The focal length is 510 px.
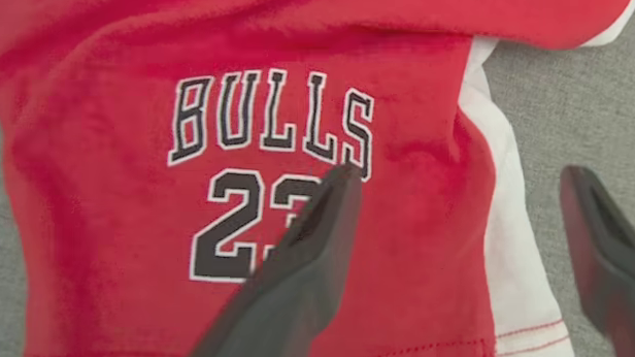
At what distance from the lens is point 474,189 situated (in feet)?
0.484

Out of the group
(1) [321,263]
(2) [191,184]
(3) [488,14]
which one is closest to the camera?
(1) [321,263]

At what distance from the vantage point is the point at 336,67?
0.149 meters

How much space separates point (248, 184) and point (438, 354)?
0.076 m

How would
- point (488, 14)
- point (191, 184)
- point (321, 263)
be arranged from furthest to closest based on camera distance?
point (191, 184), point (488, 14), point (321, 263)

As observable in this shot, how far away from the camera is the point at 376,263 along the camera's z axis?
0.500ft

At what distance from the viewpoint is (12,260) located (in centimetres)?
17.4

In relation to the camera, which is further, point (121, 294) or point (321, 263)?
point (121, 294)

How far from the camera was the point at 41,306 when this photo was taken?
0.503 feet

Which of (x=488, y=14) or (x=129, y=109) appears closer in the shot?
(x=488, y=14)

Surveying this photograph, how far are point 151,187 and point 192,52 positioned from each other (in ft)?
0.135

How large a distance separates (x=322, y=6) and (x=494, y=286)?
0.099 meters

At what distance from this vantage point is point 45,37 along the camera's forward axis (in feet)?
0.535

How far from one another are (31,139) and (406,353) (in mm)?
123

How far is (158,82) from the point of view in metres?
0.161

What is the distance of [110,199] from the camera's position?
16.1 cm

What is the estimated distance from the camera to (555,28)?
0.460 ft

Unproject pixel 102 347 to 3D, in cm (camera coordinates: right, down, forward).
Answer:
(-5.8, 4.7, 15.8)

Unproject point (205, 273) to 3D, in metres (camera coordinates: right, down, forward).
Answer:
(-0.031, 0.027, 0.157)

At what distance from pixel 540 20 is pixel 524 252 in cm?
7.3

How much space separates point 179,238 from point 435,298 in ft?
0.251

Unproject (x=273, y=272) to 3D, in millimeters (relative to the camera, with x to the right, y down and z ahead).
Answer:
(-6, 14, 82)
